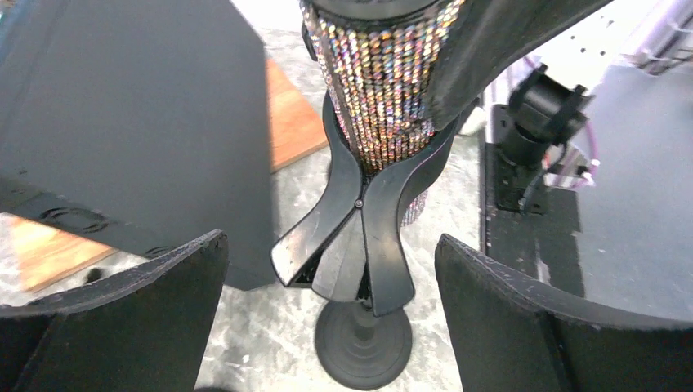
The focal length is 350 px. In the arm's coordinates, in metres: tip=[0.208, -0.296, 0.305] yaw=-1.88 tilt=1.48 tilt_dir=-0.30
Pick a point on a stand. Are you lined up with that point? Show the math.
Stand: pixel (360, 246)
Where the gripper would land if lowered vertically: (331, 239)
Gap right in the image ≈ 0.012 m
Gap up in the image ≈ -0.018 m
Image right, in the arm's axes = (cos(yaw), sin(yaw)) = (cos(-1.88), sin(-1.88)) = (-0.304, -0.953)
Image up, in the arm's axes = (-sin(yaw), cos(yaw)) = (0.953, -0.304)
Move = gap right × image right + gap up × image up = 0.012 × (-0.304, -0.953) + (-0.018) × (0.953, -0.304) = (-0.021, -0.006) m
Goal = tip + move = (0.208, -0.296) + (-0.021, -0.006) = (0.187, -0.302) m
Distance to move = √((-0.021)² + (-0.006)²) = 0.022 m
Lined up (within 0.02 m)? 0.022 ≥ 0.02, so no
